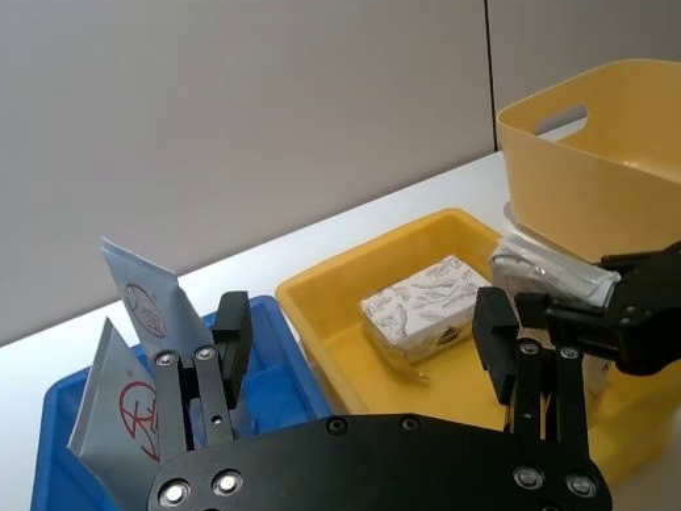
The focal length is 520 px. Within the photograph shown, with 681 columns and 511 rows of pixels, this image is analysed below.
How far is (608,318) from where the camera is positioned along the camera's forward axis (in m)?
0.220

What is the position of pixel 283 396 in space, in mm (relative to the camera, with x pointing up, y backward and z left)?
(-112, -416, 46)

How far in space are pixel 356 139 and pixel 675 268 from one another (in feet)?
1.395

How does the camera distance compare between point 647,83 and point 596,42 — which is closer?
point 647,83

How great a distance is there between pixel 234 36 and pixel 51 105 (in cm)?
17.6

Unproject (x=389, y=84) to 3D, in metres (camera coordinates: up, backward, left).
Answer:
(0.197, -0.591, -0.057)

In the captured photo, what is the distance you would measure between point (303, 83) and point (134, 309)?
32.5 centimetres

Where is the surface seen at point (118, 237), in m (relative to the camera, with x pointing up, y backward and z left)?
(0.019, -0.537, 0.230)

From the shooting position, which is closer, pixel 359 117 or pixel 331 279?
pixel 331 279

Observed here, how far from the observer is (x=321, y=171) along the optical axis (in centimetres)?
60.8

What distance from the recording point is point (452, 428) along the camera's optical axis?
12.5 centimetres

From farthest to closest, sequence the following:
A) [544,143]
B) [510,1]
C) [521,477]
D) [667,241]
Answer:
[510,1] > [544,143] > [667,241] > [521,477]

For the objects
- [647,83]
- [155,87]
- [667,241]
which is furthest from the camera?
[647,83]

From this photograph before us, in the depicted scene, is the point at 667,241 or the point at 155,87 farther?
the point at 155,87

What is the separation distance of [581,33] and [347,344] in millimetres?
536

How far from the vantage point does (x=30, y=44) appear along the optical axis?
1.383ft

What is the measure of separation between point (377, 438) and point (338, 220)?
518 mm

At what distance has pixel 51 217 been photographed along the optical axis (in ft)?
1.631

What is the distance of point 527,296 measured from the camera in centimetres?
26.5

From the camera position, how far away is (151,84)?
0.479m

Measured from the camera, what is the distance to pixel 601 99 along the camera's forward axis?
558 millimetres

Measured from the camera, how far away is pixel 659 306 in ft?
0.684

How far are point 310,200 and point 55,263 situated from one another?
0.921ft
